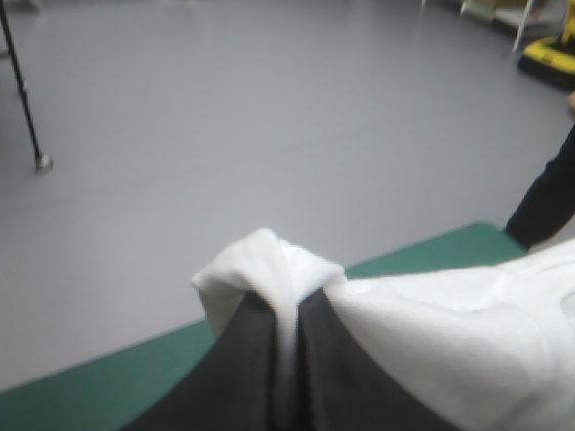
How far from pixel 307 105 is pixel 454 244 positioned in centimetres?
136.6

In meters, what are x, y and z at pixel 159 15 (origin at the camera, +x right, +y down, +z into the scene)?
(-0.771, -1.206, 2.890)

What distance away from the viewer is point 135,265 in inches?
56.55

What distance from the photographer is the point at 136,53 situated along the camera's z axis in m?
2.544

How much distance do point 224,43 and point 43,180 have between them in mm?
1383

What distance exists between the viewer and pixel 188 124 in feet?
6.690

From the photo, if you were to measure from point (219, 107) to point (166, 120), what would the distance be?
9.77 inches

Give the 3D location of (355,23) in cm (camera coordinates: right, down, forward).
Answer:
(43.0, -122.2, 305.3)

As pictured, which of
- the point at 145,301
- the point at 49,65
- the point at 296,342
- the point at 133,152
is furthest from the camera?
the point at 49,65

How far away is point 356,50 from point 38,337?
7.138ft

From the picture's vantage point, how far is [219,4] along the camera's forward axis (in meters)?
3.114

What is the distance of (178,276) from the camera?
140.9 centimetres

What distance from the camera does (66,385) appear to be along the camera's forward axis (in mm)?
699

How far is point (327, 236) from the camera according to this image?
61.94 inches

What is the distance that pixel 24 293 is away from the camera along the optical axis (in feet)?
4.396

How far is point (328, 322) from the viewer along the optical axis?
95mm

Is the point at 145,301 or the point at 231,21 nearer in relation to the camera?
the point at 145,301

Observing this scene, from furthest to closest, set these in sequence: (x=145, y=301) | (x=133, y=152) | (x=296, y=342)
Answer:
(x=133, y=152), (x=145, y=301), (x=296, y=342)

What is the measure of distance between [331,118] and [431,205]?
0.650 m

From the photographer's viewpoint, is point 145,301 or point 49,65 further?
point 49,65

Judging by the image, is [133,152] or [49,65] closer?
[133,152]

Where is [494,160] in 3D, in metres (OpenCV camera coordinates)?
(0.816, -0.221, 1.945)

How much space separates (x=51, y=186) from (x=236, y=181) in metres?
0.637
